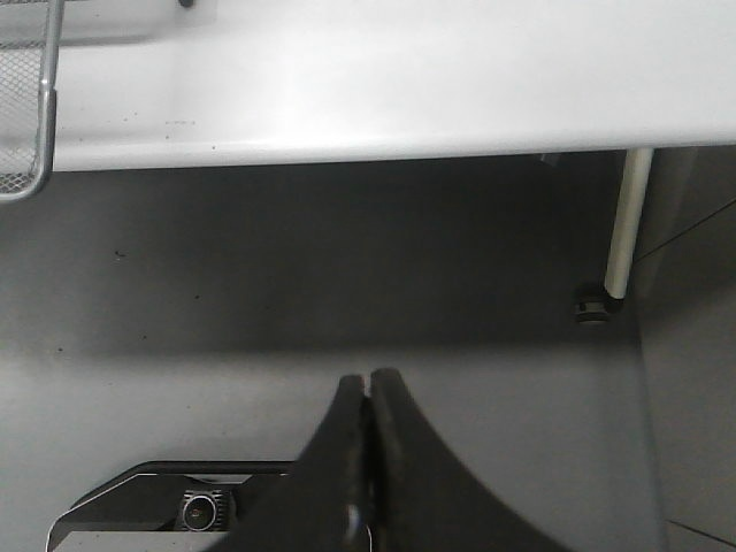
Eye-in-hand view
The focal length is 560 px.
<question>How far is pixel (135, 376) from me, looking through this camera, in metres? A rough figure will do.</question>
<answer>Roughly 1.05 metres from the viewpoint.</answer>
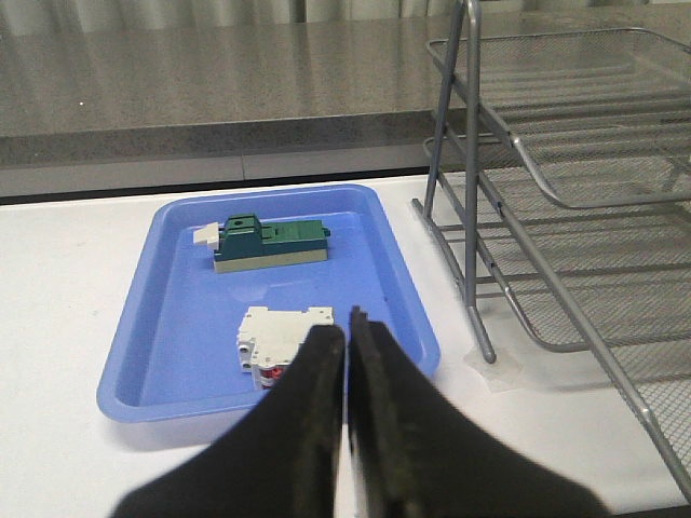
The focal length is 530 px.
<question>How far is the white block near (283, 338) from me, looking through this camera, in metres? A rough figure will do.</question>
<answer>Roughly 0.42 metres from the viewpoint.</answer>
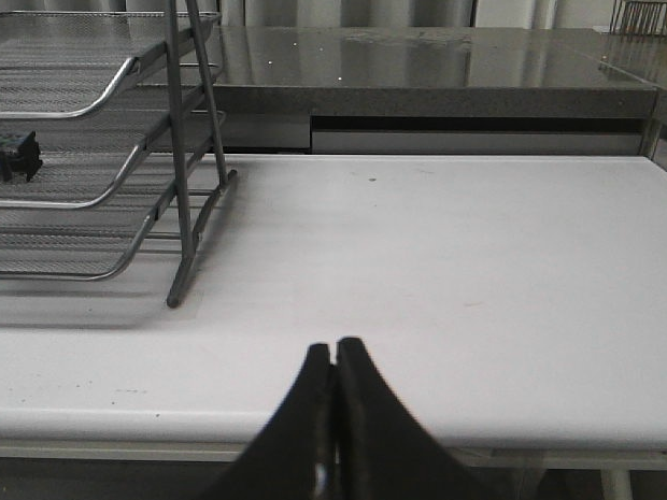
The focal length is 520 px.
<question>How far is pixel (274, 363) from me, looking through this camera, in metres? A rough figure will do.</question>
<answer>Roughly 0.38 metres from the viewpoint.</answer>
